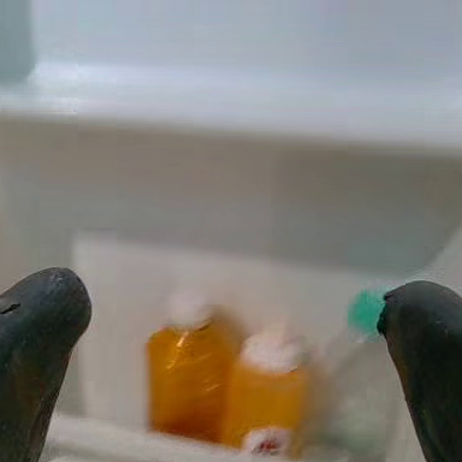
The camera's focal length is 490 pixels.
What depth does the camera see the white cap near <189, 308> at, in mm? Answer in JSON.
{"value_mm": 330}
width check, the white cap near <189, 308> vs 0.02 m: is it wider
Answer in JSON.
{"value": true}
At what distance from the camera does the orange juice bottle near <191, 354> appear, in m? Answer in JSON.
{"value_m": 0.327}
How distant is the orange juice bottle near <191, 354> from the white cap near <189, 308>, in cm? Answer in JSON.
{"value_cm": 3.1}
